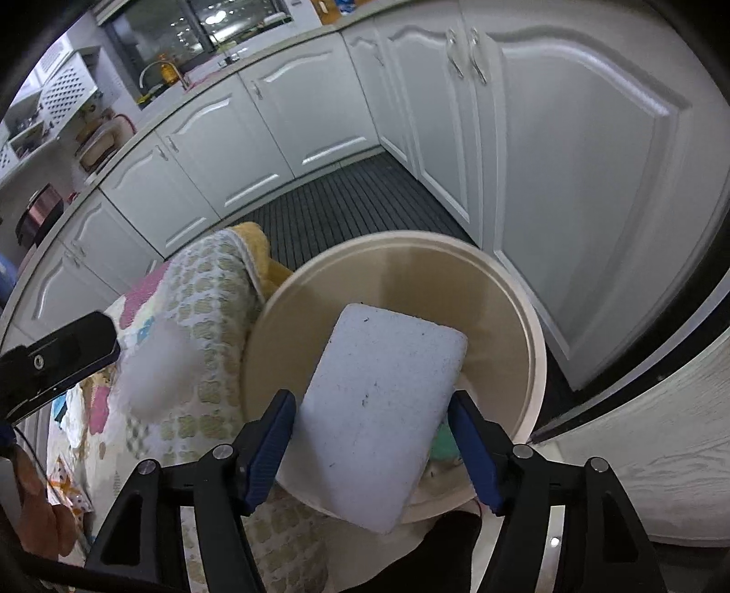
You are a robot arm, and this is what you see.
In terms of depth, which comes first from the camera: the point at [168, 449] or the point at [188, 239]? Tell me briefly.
The point at [168, 449] is closest.
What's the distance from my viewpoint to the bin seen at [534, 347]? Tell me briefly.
Its depth is about 7.3 inches.
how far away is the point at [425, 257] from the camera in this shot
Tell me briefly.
Looks like 10.9 inches.
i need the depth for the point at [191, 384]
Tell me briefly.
Approximately 6.8 inches.
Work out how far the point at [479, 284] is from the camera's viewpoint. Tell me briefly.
It's roughly 10.0 inches from the lens.
